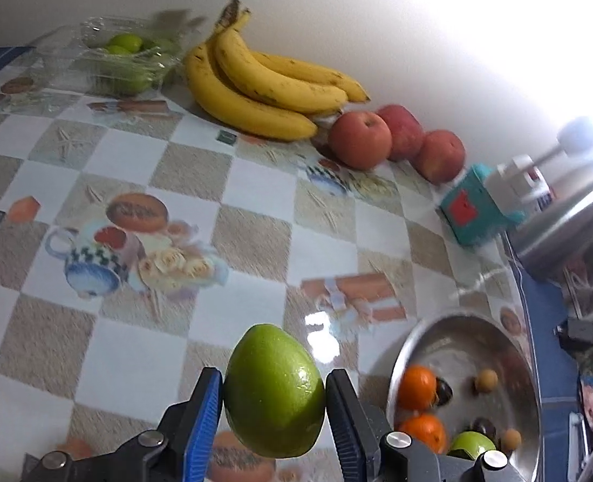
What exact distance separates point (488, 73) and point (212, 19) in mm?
412

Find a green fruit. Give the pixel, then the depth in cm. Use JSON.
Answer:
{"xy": [273, 392], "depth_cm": 9.9}

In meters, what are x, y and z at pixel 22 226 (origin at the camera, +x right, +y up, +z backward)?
(-0.219, 0.021, -0.202)

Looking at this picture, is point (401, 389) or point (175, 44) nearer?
point (401, 389)

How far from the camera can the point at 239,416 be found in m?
0.10

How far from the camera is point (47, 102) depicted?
0.28 meters

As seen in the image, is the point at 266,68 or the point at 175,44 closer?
the point at 266,68

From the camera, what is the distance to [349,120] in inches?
14.09

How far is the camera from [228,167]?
1.017 ft

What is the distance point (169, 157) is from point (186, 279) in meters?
0.13

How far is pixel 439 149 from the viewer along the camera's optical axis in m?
0.42

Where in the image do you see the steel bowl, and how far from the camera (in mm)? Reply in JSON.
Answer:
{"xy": [506, 340], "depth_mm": 297}

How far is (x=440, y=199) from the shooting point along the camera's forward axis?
17.42 inches

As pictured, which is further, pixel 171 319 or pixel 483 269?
pixel 483 269

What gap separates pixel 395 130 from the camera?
40.5cm

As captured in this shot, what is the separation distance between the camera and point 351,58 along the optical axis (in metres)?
0.42

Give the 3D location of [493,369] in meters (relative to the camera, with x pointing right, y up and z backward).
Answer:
(0.222, -0.132, -0.300)

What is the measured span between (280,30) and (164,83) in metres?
0.17

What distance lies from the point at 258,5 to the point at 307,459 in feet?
1.65
